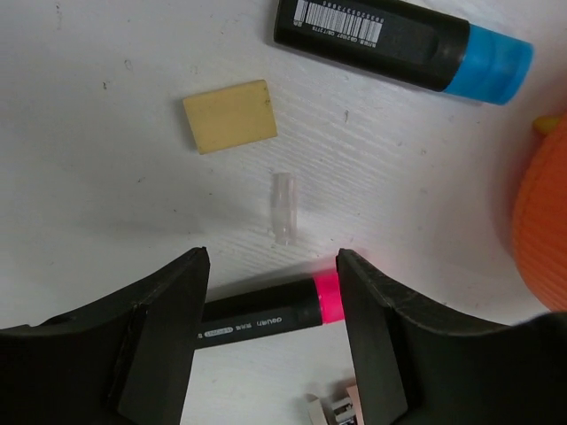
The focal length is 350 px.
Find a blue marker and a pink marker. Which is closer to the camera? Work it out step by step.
Blue marker: pixel (390, 40), depth: about 12.7 cm
Pink marker: pixel (267, 312), depth: about 16.7 cm
Depths: 12.7 < 16.7
Answer: blue marker
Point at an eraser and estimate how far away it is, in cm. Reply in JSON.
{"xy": [230, 115], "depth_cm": 13.0}
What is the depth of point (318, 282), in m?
0.172
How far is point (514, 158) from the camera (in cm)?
17.4
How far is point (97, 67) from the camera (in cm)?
12.7
